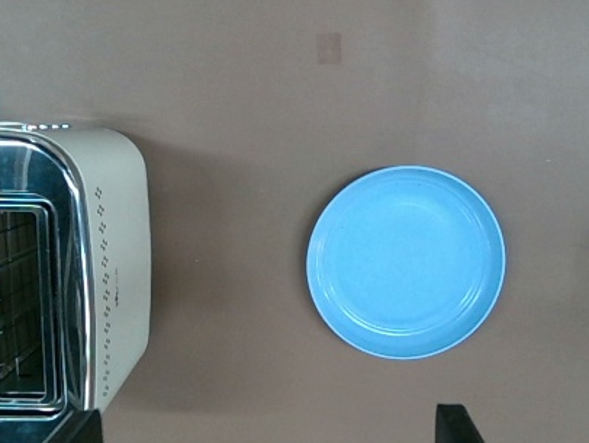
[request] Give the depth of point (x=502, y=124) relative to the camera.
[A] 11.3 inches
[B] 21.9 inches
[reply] [B]
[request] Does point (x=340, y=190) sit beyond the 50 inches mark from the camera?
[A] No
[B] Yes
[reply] [A]
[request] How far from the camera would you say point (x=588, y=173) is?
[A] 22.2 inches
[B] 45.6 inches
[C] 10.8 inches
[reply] [A]
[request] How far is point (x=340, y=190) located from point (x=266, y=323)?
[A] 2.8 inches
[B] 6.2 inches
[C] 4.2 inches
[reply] [B]
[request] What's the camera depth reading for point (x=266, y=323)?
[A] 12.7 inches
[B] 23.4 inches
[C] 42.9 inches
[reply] [B]
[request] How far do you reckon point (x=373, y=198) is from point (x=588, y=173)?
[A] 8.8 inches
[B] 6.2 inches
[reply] [A]
